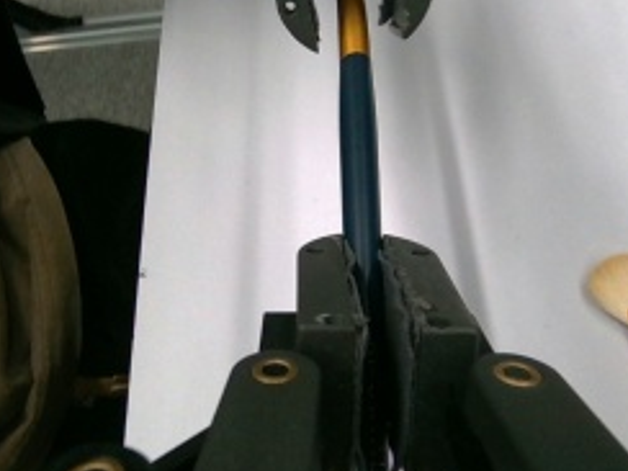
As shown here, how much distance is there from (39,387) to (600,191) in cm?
28.3

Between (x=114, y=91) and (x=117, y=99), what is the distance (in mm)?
23

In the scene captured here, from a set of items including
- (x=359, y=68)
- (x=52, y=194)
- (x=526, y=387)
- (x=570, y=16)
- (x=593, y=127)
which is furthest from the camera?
(x=52, y=194)

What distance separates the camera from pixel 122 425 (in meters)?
0.318

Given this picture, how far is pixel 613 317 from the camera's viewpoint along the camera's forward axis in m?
0.201

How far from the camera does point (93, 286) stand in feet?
1.109

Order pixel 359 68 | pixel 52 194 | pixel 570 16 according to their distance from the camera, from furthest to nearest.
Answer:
1. pixel 52 194
2. pixel 570 16
3. pixel 359 68

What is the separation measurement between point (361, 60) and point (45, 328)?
0.261 meters

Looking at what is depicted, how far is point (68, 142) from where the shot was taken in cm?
37.7

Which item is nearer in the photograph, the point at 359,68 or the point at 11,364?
the point at 359,68

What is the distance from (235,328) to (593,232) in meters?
0.143

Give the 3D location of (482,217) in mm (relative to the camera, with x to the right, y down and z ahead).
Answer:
(68, -7, 225)

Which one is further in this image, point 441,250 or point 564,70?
point 564,70

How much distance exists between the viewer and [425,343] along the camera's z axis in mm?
65

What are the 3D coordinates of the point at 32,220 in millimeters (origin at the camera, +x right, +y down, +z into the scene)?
(-169, -9, 333)

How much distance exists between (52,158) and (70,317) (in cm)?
11.5

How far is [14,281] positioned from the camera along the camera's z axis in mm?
318

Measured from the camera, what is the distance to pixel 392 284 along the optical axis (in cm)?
7.9

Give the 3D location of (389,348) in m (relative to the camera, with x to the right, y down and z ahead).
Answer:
(0.011, 0.016, 0.079)

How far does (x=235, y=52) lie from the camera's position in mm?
282

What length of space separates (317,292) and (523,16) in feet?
0.836

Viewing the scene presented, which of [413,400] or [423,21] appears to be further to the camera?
[423,21]

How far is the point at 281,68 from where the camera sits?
27.4cm
